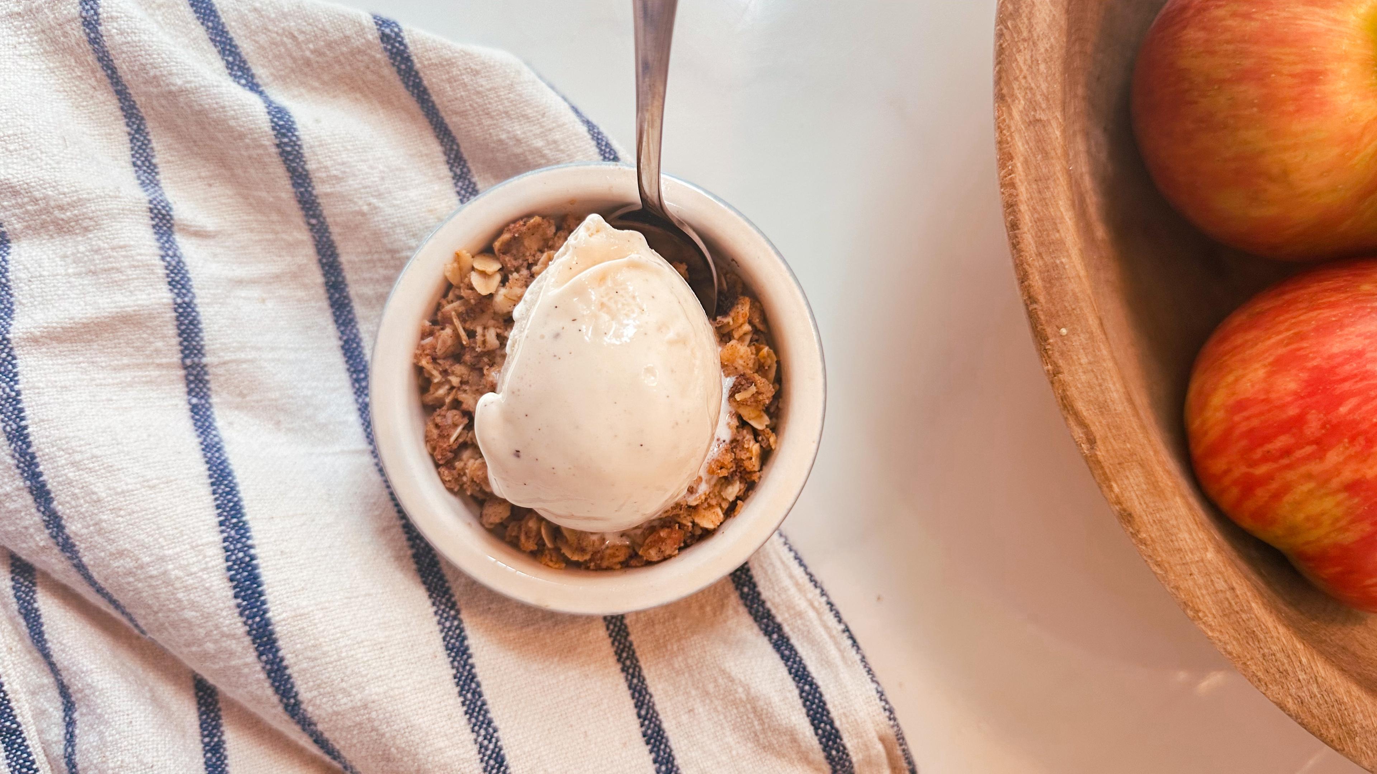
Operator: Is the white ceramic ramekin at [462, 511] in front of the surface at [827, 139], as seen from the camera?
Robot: yes
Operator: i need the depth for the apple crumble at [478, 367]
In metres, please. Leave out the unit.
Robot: 0.22
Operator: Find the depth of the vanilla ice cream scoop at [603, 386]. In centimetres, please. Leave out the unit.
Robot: 19
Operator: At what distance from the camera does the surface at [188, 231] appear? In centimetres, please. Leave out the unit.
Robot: 24
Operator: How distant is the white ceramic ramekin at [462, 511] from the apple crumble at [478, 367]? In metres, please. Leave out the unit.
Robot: 0.03
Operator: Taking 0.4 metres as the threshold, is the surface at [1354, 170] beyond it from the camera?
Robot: no
